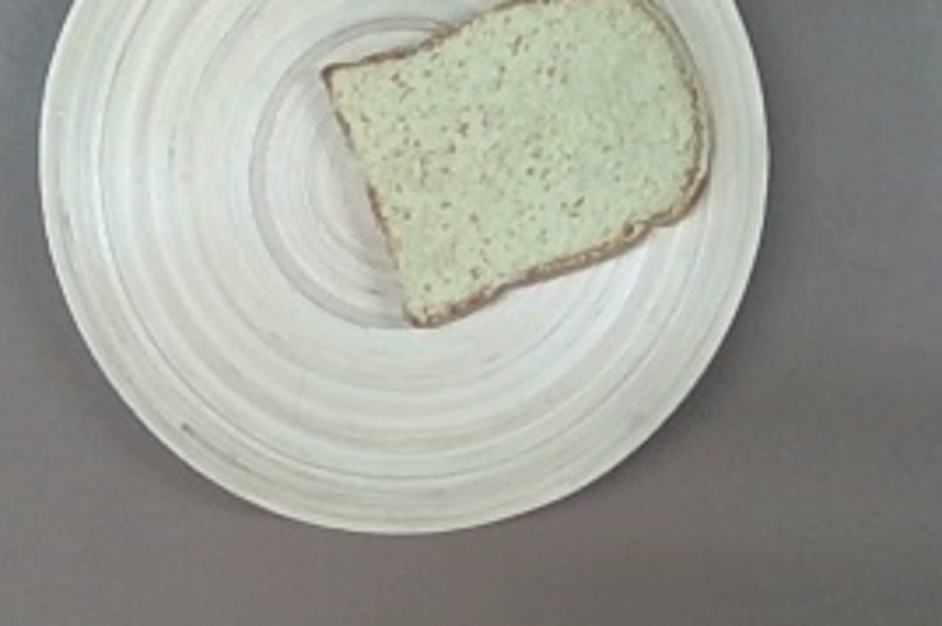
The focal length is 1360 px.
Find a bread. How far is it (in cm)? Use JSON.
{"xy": [523, 141], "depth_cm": 56.4}
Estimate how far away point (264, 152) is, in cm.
59.3
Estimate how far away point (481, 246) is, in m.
0.58
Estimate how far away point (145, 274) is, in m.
0.59
